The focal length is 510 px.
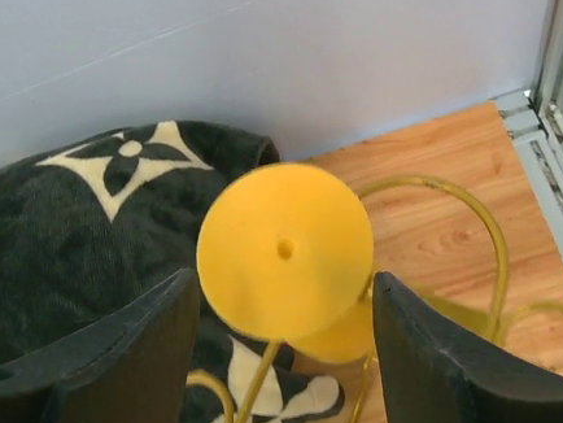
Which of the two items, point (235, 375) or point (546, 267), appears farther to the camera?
point (546, 267)

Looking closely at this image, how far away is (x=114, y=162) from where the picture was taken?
45.0 cm

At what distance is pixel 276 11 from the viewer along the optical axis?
44.1 centimetres

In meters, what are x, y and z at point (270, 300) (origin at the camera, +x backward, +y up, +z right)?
(-0.203, -0.036, -0.004)

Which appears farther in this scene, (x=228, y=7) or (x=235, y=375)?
(x=228, y=7)

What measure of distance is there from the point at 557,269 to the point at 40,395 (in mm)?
520

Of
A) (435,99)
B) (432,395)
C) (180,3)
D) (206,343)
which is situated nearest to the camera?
(432,395)

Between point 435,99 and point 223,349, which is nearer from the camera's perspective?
point 223,349

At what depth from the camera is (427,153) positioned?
580 mm

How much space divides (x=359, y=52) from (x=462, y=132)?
0.168m

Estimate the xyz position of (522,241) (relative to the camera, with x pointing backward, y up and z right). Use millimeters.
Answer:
(-506, -31, 248)

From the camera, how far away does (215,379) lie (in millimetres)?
381

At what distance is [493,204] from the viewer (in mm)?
531

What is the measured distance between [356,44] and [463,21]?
10.7 cm

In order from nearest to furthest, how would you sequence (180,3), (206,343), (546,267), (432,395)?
(432,395)
(206,343)
(180,3)
(546,267)

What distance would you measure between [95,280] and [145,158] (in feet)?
0.429

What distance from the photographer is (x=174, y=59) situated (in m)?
0.470

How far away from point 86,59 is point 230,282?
331mm

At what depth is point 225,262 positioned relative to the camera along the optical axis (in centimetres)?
21.3

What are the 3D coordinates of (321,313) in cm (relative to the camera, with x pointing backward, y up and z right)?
(-19.6, -4.0, 1.6)

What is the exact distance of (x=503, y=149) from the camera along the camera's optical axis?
0.552 m

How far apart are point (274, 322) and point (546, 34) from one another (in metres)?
0.468

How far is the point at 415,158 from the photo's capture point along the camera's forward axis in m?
0.582
